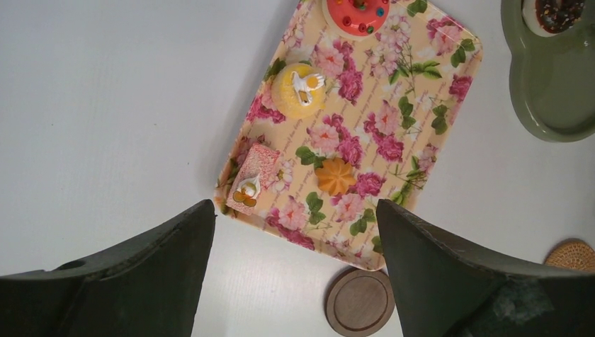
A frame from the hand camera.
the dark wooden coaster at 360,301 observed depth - 36 centimetres
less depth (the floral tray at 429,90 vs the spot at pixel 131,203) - the spot at pixel 131,203
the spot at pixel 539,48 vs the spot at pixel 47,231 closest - the spot at pixel 47,231
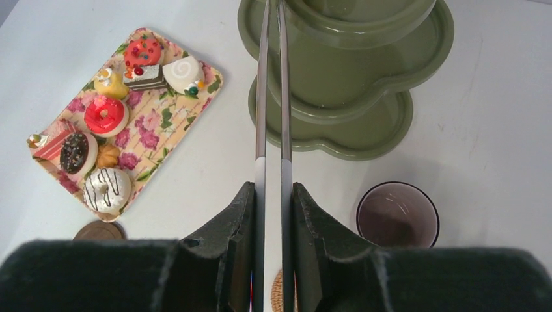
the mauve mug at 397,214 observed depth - 38 centimetres
